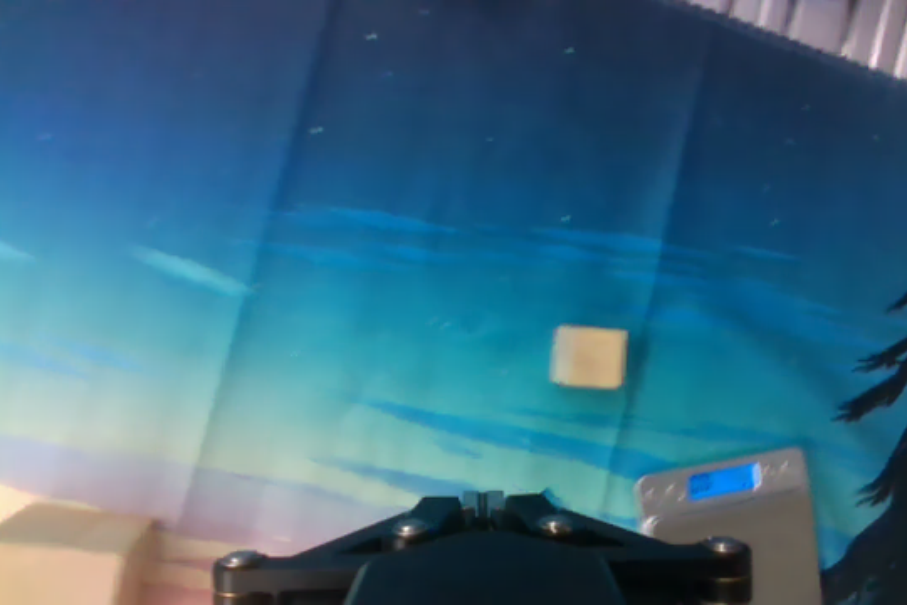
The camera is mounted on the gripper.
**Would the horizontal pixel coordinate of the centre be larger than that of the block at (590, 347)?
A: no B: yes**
A

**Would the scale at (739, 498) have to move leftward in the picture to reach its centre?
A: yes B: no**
A

